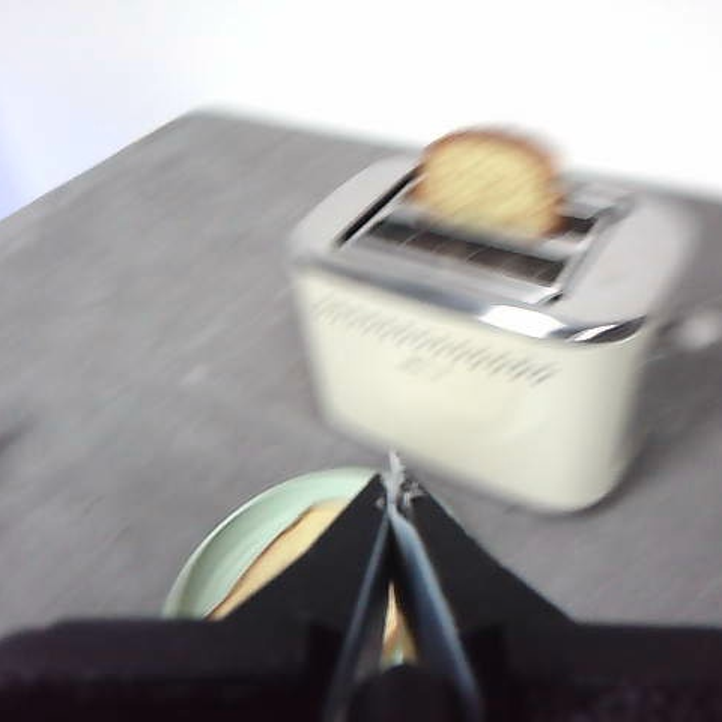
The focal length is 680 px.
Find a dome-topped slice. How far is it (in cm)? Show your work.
Position in the image: (488, 179)
Edges: (420, 162), (561, 203)
Size in pixels = √((561 − 420)² + (203 − 162)²) = 147 px
True size ≈ 10.4 cm
Distance = focal length × true size / size in pixels = 680 × 10.4 / 147 = 48.1 cm
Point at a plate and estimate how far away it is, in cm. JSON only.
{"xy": [223, 548], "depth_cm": 47.7}
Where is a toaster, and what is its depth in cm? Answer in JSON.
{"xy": [488, 354], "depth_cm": 40.3}
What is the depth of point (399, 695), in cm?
8.3
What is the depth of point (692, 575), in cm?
45.1
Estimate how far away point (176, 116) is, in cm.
111.6
